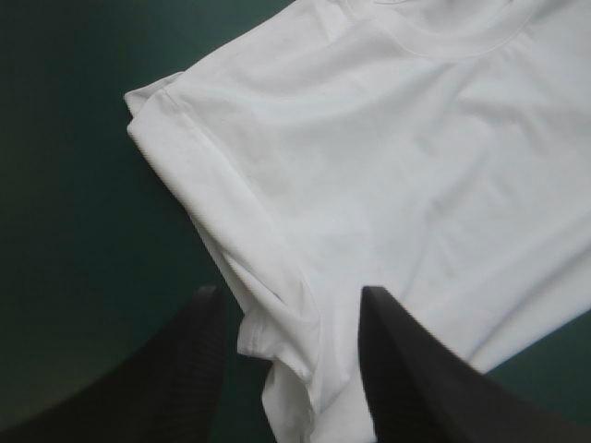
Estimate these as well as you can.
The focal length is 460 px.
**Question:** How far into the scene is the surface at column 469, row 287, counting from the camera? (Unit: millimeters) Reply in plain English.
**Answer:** The camera is separated from the surface at column 469, row 287 by 324 millimeters.

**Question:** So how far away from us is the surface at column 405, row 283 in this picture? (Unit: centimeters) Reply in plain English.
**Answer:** From the viewpoint of this photo, the surface at column 405, row 283 is 31.9 centimeters away.

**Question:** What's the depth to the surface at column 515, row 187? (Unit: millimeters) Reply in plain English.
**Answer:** In camera coordinates, the surface at column 515, row 187 has a depth of 344 millimeters.

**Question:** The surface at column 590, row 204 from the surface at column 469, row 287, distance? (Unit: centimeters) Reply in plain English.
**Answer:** Measured in 3D, the distance from the surface at column 590, row 204 to the surface at column 469, row 287 is 11.6 centimeters.

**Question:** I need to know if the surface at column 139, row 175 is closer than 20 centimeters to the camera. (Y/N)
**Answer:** N

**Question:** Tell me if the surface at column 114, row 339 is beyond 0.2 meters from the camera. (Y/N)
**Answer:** Y

